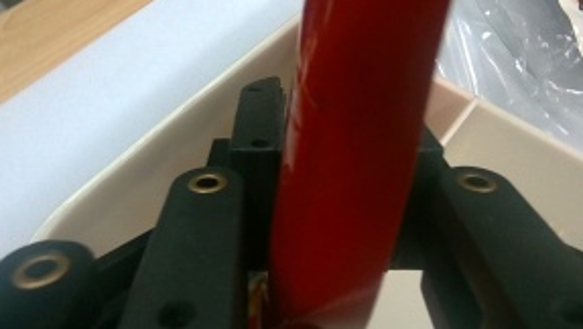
camera range gap the point at (25, 66) over the point at (478, 256) (cm):
20.2
deeper object, the point at (143, 74) vs the point at (468, 317):
point at (143, 74)
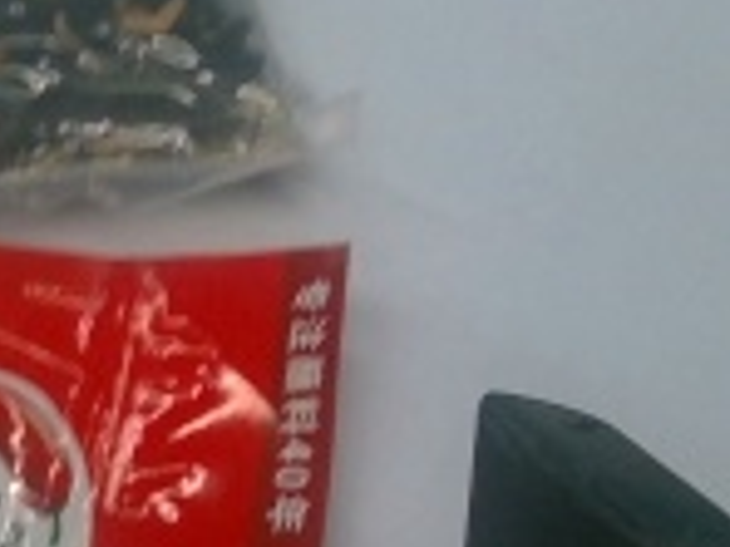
camera range gap the point at (599, 239) over the point at (549, 539) (cm):
18.6
deeper object, the point at (273, 337) vs the point at (254, 204):
point at (254, 204)
